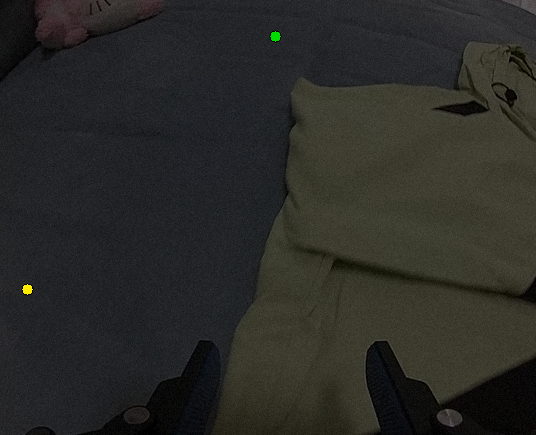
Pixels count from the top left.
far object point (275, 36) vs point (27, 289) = point (275, 36)
